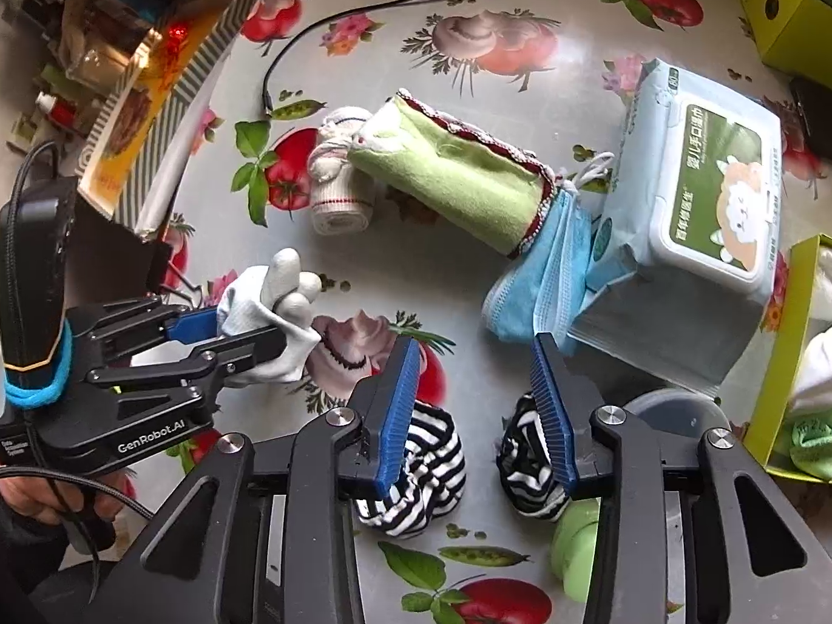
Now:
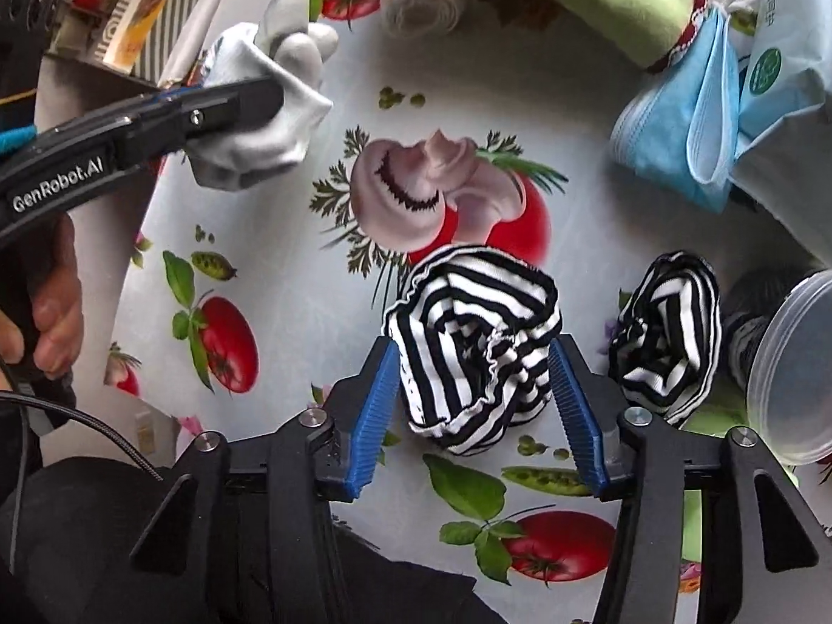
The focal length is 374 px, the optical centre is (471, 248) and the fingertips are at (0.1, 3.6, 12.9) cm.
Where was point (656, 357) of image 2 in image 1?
[529, 463]
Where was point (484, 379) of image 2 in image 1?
[406, 485]
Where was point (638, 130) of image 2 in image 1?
[498, 308]
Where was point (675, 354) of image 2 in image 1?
[541, 461]
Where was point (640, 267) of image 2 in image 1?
[513, 402]
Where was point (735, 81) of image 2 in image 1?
[584, 245]
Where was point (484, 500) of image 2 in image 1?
[430, 574]
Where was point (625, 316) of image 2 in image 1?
[505, 436]
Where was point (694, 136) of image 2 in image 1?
[540, 307]
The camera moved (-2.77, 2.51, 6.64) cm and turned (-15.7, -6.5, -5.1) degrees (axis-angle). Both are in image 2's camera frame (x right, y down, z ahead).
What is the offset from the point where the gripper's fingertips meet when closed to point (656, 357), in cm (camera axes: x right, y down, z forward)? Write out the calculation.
In image 1: (529, 463)
Lens distortion: too large to triangulate
Estimated depth ≈ 12.6 cm
Right of the camera ≈ 7.1 cm
Down from the camera ≈ 4.2 cm
From the fingertips = (right, down, depth) - fingertips = (7.1, 4.2, 12.6) - (0.1, 3.6, 12.9) = (7.0, 0.6, -0.3) cm
Would closing now pinch that exact spot? no
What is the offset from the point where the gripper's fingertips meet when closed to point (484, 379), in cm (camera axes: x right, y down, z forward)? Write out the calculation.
In image 1: (406, 485)
Lens distortion: too large to triangulate
Estimated depth ≈ 13.5 cm
Right of the camera ≈ 0.5 cm
Down from the camera ≈ 4.9 cm
From the fingertips = (right, down, depth) - fingertips = (0.5, 4.9, 13.5) - (0.1, 3.6, 12.9) = (0.4, 1.3, 0.6) cm
Would closing now pinch that exact spot? maybe
